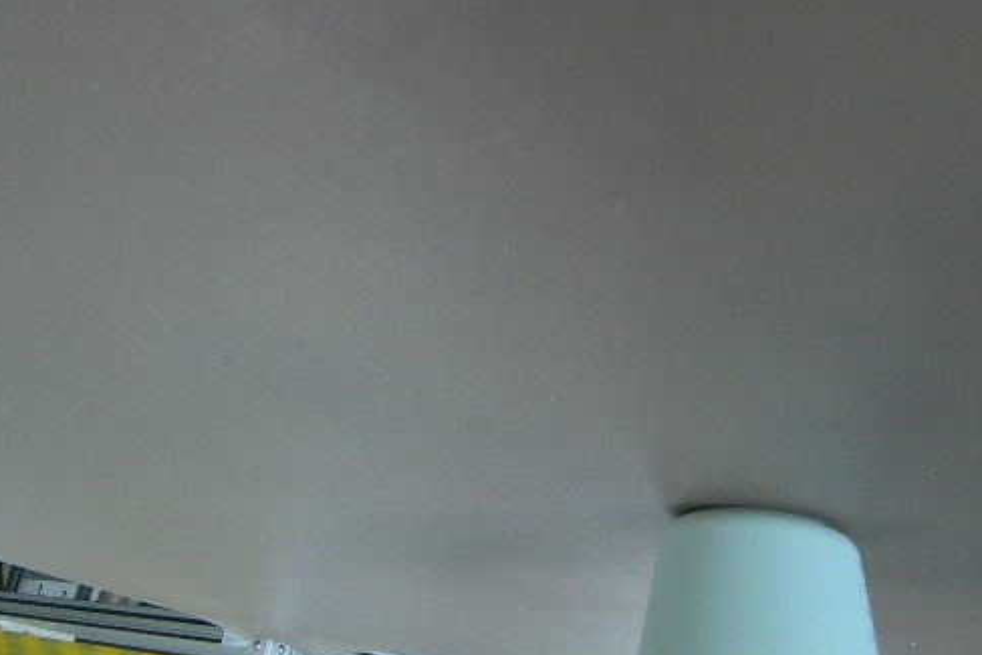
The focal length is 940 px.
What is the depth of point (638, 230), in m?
0.150
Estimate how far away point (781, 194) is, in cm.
13.5
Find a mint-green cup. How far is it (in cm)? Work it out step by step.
Position in the image: (757, 605)
Endpoints: (650, 599), (866, 599)
Size in pixels = 866 - 650 = 216 px
Real size ≈ 5.9 cm
Distance from the camera = focal length × real size / size in pixels = 940 × 5.9 / 216 = 25.7 cm
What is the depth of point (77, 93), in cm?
14.2
